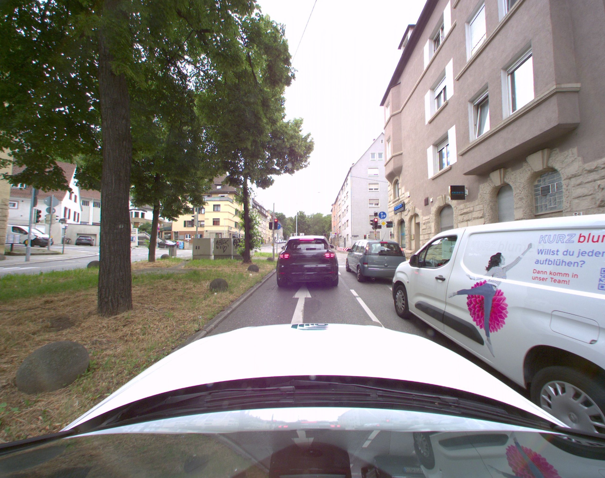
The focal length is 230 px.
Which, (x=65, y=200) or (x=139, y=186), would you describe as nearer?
(x=139, y=186)

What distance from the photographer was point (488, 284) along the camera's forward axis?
2.42 metres

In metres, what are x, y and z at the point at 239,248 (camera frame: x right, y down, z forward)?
(-3.59, 0.58, 12.09)

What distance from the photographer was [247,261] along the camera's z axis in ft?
38.5

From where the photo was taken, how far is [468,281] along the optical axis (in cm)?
269

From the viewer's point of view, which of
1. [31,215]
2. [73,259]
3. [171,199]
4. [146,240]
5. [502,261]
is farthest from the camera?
[146,240]

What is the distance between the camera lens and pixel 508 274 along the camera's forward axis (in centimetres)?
224

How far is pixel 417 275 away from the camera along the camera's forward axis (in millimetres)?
3908

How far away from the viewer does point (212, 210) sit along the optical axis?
48.9 meters

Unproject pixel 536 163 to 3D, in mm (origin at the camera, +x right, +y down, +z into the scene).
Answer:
(6737, -2149, 6629)

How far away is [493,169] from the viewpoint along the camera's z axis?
8365 mm

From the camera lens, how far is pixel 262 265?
457 inches

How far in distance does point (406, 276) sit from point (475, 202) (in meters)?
7.37

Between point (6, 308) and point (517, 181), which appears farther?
point (517, 181)

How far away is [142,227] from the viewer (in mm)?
57241

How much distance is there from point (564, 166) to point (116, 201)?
404 inches

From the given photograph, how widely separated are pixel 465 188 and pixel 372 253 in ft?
18.6

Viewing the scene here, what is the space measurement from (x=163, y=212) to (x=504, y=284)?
11.9 m

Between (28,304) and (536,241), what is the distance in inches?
284

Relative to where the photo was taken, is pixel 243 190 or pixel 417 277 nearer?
pixel 417 277

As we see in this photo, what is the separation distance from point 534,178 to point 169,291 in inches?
430

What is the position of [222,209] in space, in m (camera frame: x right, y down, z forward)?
(-18.29, -6.07, 48.92)

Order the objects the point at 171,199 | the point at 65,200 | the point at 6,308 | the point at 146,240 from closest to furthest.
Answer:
the point at 6,308 < the point at 171,199 < the point at 65,200 < the point at 146,240
